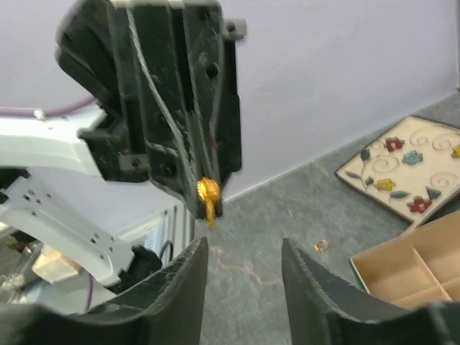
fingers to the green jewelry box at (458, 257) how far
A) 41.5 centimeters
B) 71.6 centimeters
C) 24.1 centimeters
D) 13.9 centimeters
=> A
